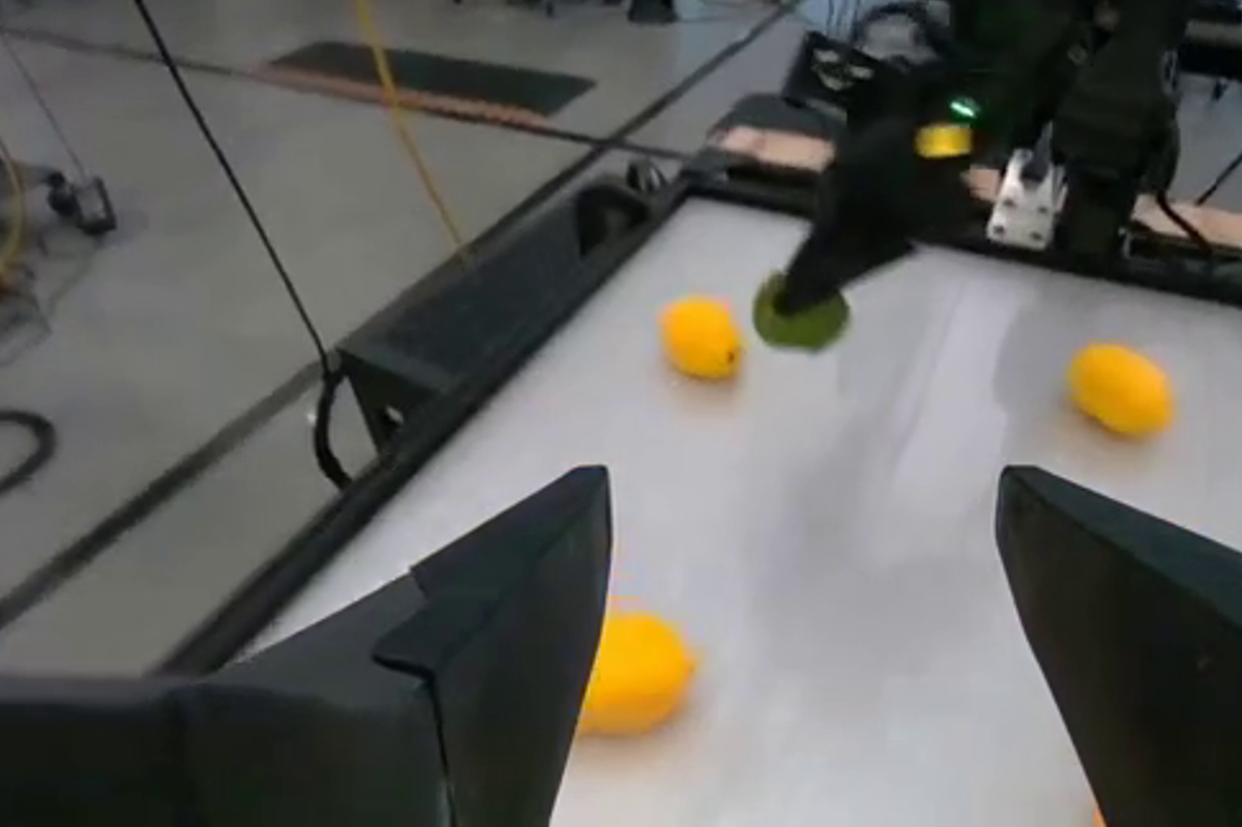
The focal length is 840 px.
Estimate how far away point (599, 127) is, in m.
2.909
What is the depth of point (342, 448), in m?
1.547
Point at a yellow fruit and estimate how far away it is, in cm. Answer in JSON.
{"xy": [1114, 378], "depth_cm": 52.9}
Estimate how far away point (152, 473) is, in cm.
164.5
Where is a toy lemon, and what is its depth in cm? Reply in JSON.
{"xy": [640, 663], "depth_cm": 37.2}
